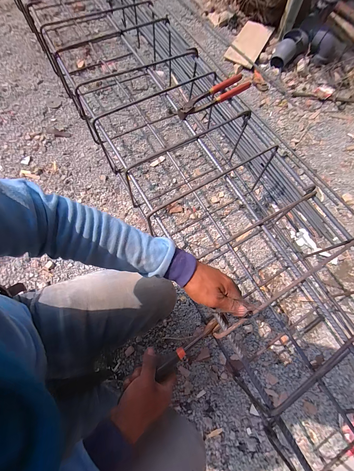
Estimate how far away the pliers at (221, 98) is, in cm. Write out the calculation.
Edges: (178, 117), (249, 80)
Physical size across the line of sight ≈ 19.9 cm
Size in the image = √((249 - 178)² + (117 - 80)²) = 80 px
Focal length ≈ 210 px
Depth = focal length × physical size / size in the image = 210 × 19.9 / 80 = 52.2 cm
